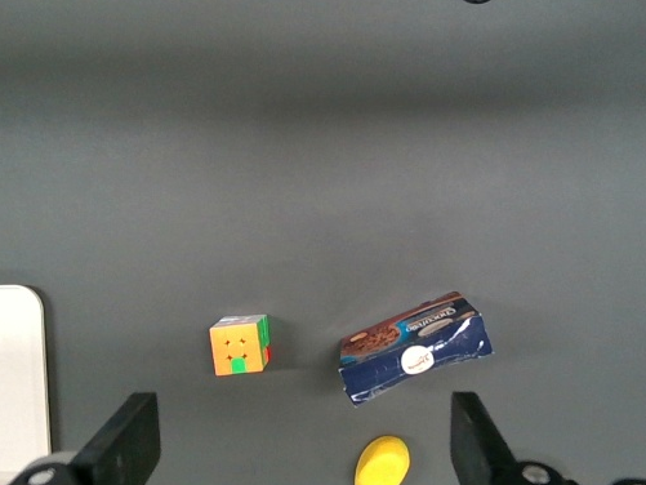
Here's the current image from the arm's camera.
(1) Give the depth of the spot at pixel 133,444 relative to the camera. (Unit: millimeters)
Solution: 126
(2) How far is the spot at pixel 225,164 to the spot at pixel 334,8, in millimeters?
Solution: 227
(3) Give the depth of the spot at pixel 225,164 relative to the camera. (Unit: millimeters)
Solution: 621
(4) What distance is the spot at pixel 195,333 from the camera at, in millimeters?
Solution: 639
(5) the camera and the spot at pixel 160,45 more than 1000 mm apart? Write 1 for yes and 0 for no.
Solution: 0
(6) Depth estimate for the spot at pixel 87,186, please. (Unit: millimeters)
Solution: 631
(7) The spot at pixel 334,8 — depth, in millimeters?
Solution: 600
